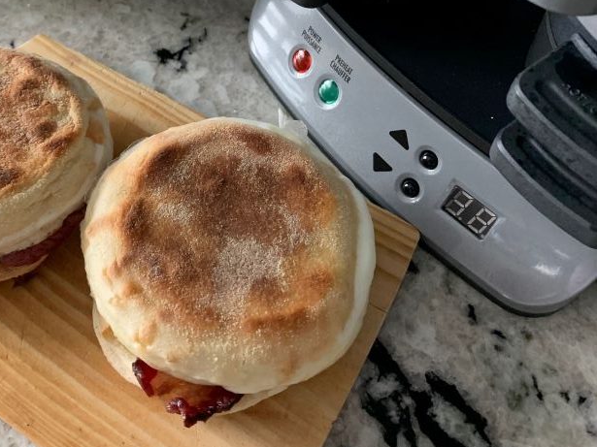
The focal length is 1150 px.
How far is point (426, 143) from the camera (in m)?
0.476
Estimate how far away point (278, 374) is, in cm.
42.5
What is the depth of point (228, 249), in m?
0.443
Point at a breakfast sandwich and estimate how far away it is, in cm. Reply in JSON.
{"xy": [224, 264], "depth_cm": 43.9}
